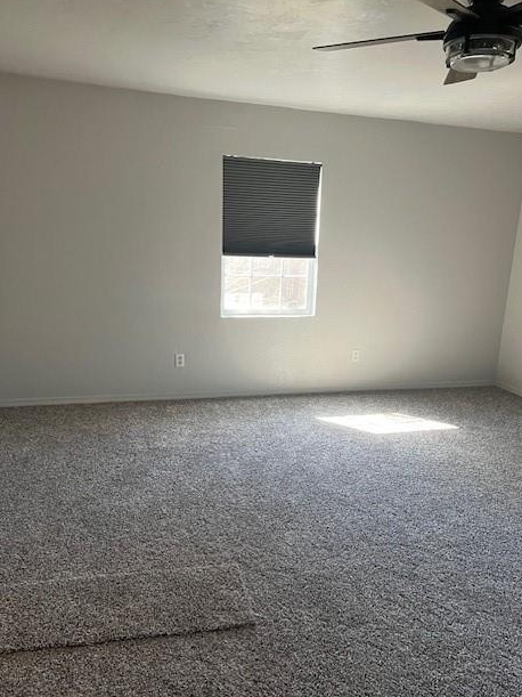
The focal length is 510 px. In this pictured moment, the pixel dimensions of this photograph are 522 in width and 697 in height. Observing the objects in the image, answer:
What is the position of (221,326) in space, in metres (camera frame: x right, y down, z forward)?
(-0.34, -0.19, 4.40)

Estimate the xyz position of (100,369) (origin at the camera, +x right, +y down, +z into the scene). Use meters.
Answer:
(-1.32, 0.17, 4.18)

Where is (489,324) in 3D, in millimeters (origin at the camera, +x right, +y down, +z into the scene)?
(2316, -242, 5163)

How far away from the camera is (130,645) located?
174cm

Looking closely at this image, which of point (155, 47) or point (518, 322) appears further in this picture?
point (518, 322)

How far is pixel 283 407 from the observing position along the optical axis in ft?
14.2

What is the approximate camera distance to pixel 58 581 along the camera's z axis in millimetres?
2028

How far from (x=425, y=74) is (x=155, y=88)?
1.90m

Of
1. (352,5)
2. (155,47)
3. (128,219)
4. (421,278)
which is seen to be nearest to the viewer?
(352,5)

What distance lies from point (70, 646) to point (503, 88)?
3.90m

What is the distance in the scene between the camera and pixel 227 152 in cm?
412

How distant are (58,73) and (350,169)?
7.85ft

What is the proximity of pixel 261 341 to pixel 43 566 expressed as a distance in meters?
2.76

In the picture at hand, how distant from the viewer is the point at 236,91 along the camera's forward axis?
12.2ft

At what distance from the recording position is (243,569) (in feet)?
7.14

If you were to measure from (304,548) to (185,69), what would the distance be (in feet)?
9.57

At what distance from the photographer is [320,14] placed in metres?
2.30

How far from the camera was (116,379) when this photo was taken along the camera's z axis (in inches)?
167

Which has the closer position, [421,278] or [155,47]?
[155,47]

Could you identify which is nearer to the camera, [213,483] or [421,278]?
[213,483]

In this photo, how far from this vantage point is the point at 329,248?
452 centimetres

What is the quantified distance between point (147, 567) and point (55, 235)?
2.72 meters

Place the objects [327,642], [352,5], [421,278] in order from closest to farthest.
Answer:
[327,642] → [352,5] → [421,278]
